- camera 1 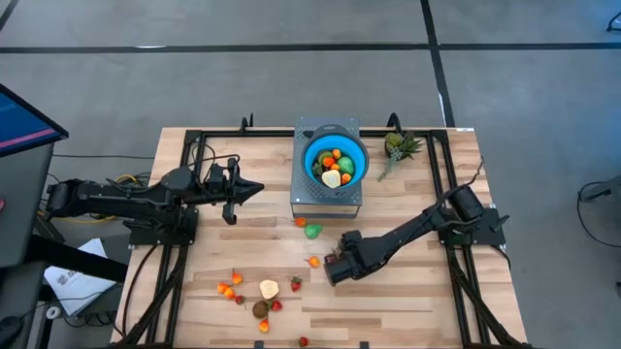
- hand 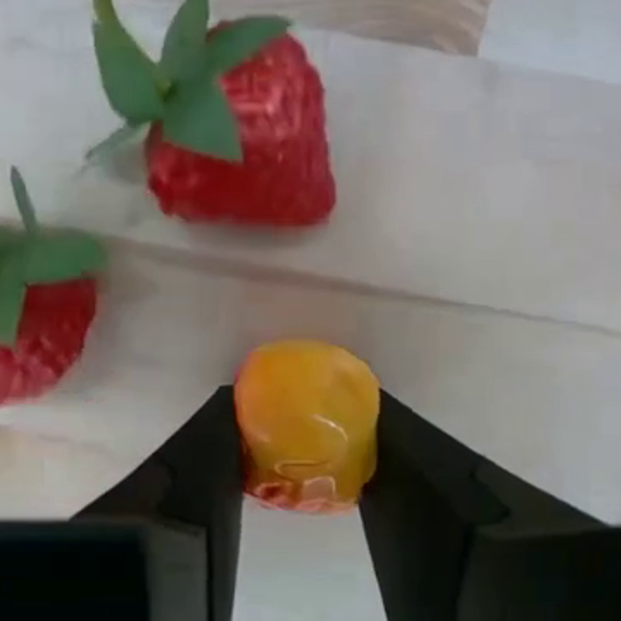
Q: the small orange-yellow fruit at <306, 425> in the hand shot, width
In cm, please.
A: 2.2 cm wide.
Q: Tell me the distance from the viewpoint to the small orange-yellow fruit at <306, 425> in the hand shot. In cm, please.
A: Maybe 8.5 cm.
